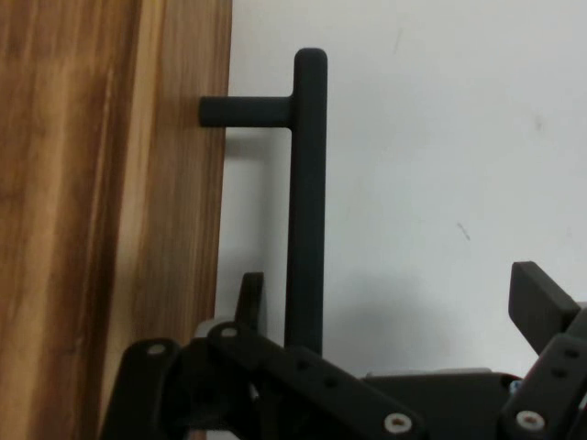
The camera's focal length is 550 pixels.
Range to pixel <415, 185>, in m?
I'd say 0.256 m.
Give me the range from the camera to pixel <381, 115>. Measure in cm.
About 26.4 cm from the camera.
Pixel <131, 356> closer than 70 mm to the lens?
No
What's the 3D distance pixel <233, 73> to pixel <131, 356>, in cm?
I get 17.9 cm.
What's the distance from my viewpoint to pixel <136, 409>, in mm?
Roughly 105 mm.
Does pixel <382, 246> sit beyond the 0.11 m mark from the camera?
Yes
